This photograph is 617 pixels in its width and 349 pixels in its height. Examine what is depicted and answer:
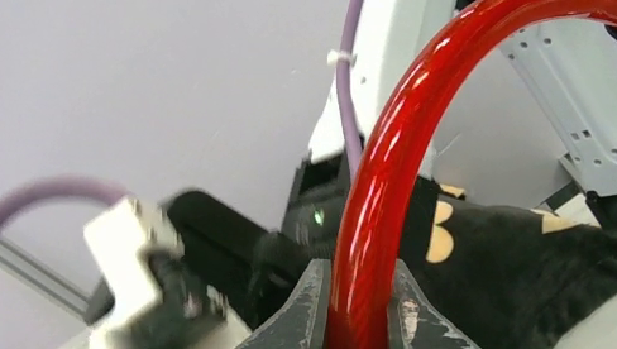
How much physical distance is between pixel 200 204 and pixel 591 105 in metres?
0.318

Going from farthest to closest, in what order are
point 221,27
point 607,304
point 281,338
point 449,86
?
point 221,27 → point 607,304 → point 449,86 → point 281,338

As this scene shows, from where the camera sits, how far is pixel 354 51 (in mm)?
319

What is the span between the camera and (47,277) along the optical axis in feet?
3.006

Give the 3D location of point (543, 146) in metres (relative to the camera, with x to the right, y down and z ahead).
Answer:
(0.346, -0.042, 0.776)

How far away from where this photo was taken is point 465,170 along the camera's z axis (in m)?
0.801

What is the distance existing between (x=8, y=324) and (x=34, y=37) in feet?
1.360

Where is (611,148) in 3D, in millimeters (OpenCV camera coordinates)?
(244, -21, 416)

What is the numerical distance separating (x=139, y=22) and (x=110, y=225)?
59.2cm

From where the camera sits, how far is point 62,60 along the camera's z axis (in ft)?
2.529

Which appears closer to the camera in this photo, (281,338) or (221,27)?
(281,338)

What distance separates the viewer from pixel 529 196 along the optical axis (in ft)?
2.660

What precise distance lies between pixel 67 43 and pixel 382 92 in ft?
1.972

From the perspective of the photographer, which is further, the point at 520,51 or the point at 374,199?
the point at 520,51

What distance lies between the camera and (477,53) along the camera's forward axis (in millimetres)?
127

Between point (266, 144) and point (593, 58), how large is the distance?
19.40 inches

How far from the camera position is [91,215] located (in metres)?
0.873

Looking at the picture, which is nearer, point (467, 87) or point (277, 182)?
point (467, 87)

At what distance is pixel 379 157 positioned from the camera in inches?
4.42

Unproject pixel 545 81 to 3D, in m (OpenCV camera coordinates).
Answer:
(0.185, -0.073, 0.412)

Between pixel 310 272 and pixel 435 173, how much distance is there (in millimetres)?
704

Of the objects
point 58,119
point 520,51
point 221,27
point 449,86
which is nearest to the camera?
point 449,86

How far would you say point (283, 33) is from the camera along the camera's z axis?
0.737 m
